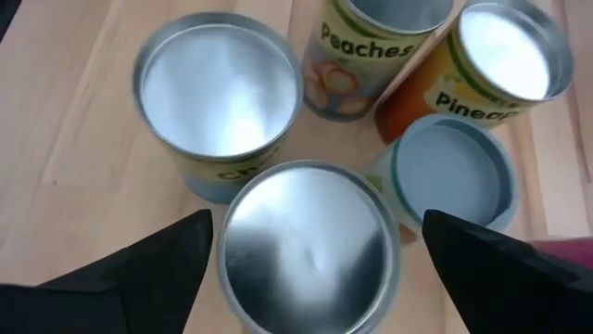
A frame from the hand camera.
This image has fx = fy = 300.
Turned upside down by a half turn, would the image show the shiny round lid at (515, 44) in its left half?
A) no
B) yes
B) yes

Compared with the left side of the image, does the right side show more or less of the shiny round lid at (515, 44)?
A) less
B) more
B) more

